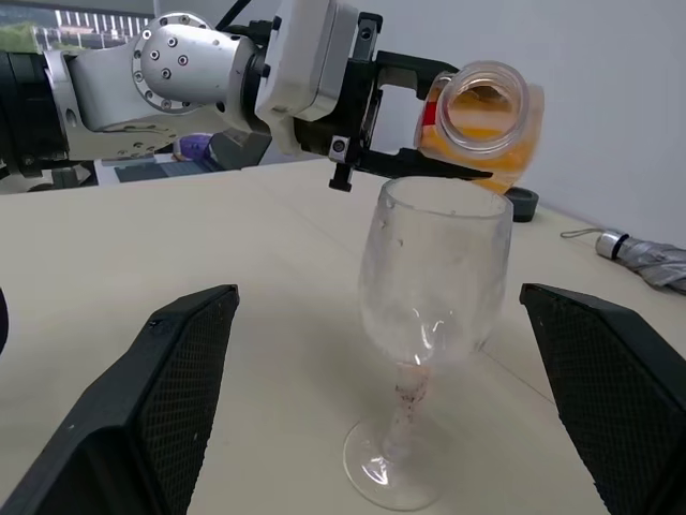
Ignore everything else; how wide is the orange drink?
59mm

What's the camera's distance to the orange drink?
203mm

